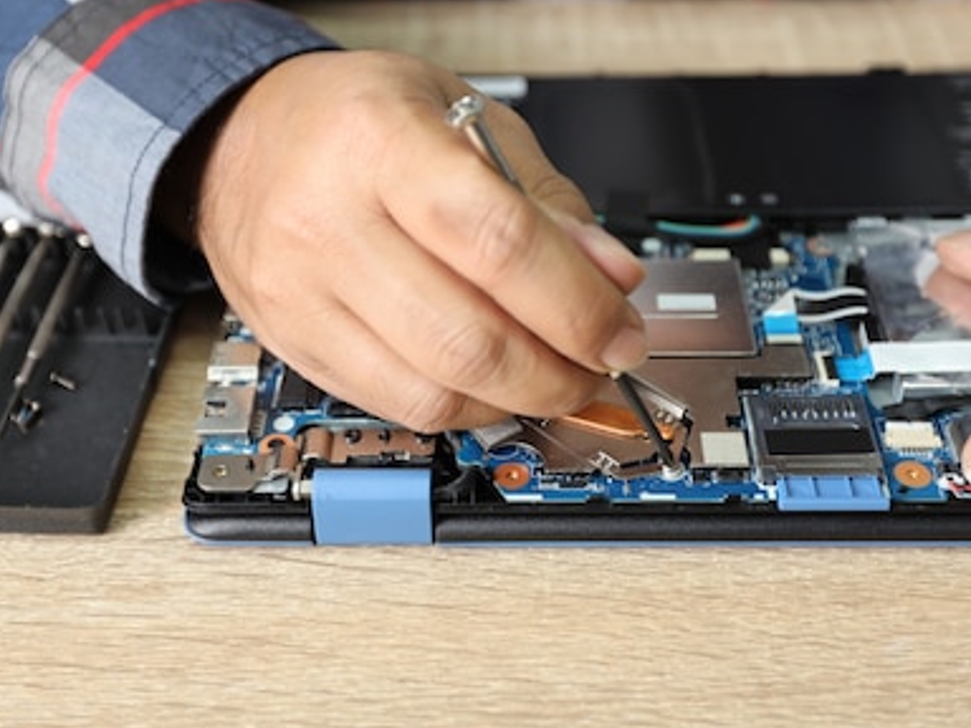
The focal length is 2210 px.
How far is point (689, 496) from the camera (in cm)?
56.2
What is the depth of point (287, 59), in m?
0.628
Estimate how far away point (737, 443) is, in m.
0.570
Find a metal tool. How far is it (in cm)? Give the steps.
Position in the image: (499, 160)
Opposite edges: (458, 99), (676, 473)
Size in the image = √((676 − 458)² + (473 − 99)²) = 433 px
Real size ≈ 10.6 cm
Depth = focal length × real size ÷ size in the image = 2210 × 10.6 ÷ 433 = 54.1 cm
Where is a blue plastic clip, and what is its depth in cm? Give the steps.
Position in the image: (370, 506)
Opposite edges: (312, 504), (428, 509)
Size in the image = √((428 − 312)² + (509 − 504)²) = 116 px
Real size ≈ 3.0 cm
Depth = focal length × real size ÷ size in the image = 2210 × 3.0 ÷ 116 = 57.2 cm
